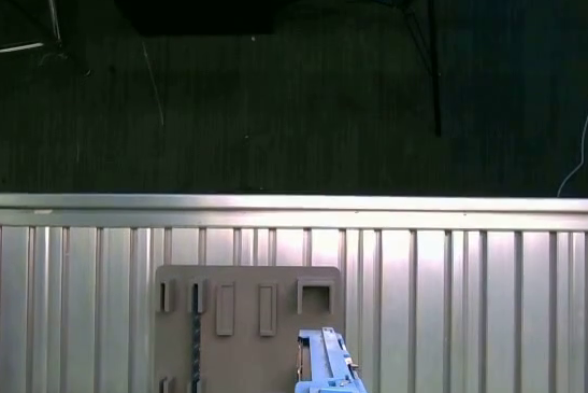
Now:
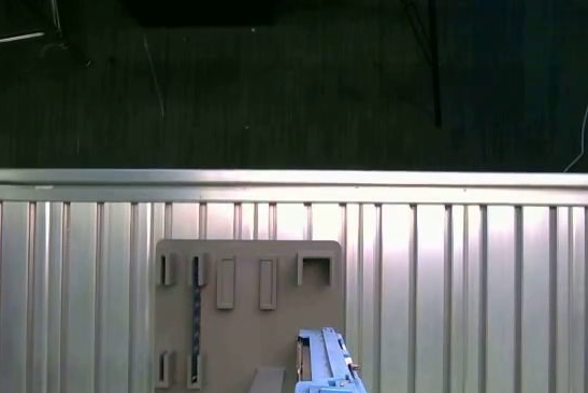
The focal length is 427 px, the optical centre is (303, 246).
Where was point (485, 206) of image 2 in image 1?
[485, 231]
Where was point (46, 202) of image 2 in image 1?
[46, 227]
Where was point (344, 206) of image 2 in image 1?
[344, 231]
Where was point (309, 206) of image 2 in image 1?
[308, 231]
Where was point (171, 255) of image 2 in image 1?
[170, 282]
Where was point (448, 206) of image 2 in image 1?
[448, 231]
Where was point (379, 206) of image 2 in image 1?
[379, 231]
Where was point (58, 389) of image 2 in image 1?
out of view
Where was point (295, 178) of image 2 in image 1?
[294, 203]
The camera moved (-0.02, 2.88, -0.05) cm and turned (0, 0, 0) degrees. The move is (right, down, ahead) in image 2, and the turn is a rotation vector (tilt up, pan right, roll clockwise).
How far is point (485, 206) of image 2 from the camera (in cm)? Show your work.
Match in image 1: (485, 231)
Lens distortion: small
Corrected for the turn = (485, 231) rotated by (0, 0, 0) degrees = (485, 231)
Parallax in y = 231 − 206 = 25 px
Pixels from centre = 231 − 246 = -15 px
Depth = (focal length × move down − pixels from centre × move ahead) ÷ parallax = (427 × 2.88 − (-15) × (-0.05)) ÷ 25 = (1229.76 − 0.75) ÷ 25 = 1229.01 ÷ 25 = 49.2 cm
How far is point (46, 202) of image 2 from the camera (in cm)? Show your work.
Match in image 1: (46, 227)
Lens distortion: small
Corrected for the turn = (46, 227) rotated by (0, 0, 0) degrees = (46, 227)
Parallax in y = 227 − 202 = 25 px
Pixels from centre = 227 − 246 = -19 px
Depth = (focal length × move down − pixels from centre × move ahead) ÷ parallax = (427 × 2.88 − (-19) × (-0.05)) ÷ 25 = (1229.76 − 0.95) ÷ 25 = 1228.81 ÷ 25 = 49.2 cm
